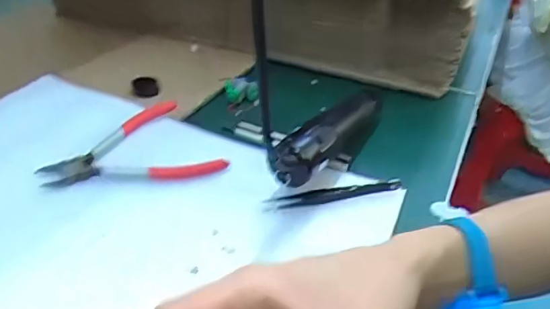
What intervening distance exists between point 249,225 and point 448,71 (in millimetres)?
342

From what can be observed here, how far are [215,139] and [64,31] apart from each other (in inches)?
17.39

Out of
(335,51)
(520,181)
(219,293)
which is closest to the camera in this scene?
(219,293)

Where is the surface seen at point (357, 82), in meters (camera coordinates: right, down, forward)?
(0.099, -0.086, 0.581)

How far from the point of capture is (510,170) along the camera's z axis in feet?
4.803

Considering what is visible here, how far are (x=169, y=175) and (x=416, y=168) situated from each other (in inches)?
10.90

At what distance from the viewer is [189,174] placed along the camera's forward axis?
0.413m

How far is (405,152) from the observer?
20.87 inches

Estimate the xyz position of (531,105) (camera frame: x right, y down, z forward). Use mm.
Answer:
(563, -109, 1064)

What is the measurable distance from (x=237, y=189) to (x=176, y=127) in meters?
0.112

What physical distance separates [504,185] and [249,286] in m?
1.446

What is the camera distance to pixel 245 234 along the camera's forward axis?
1.160ft

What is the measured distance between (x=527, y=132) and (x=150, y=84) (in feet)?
2.945

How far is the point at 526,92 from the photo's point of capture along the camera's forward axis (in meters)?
1.055

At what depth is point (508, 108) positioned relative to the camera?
1.087 m

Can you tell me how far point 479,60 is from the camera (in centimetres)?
77.1

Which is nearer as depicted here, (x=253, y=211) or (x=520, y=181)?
(x=253, y=211)

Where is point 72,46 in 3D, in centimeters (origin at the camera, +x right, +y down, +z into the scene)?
(-33.0, -17.7, 78.8)

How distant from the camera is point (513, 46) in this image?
1.091 meters

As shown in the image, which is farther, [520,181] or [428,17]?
[520,181]

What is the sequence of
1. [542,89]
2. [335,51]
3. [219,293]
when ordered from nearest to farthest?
[219,293] → [335,51] → [542,89]

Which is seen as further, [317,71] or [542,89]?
[542,89]

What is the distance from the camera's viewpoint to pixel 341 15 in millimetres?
553
